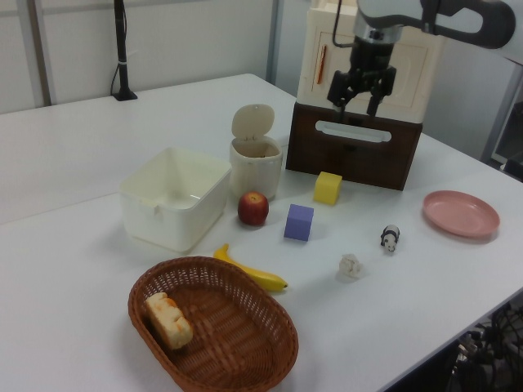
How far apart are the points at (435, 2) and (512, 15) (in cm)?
10.2
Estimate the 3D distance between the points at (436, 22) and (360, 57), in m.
0.243
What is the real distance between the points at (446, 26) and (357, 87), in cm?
28.7
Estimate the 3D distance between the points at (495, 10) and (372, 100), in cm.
41.1
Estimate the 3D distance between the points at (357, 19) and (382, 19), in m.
0.159
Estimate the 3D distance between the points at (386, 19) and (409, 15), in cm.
3.9
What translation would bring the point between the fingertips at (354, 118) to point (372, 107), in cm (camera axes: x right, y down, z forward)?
3.9, -2.4, 1.1
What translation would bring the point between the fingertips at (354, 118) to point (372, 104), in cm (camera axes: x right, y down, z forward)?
3.9, -3.0, 0.9
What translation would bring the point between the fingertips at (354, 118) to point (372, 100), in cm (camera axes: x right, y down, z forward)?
3.8, -3.8, 0.6
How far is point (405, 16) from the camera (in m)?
0.717
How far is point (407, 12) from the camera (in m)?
0.712
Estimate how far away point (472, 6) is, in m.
0.643
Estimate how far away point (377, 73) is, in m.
0.968
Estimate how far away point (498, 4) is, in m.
0.624
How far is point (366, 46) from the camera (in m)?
0.905
